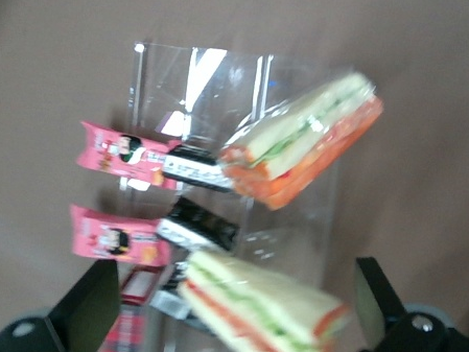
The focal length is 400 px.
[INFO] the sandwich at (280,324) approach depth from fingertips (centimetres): 12.3
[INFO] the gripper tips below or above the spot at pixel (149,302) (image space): above
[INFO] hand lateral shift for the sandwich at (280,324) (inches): right: 0.8
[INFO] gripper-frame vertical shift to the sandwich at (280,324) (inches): down: 4.3
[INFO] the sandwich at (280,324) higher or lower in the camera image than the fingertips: lower
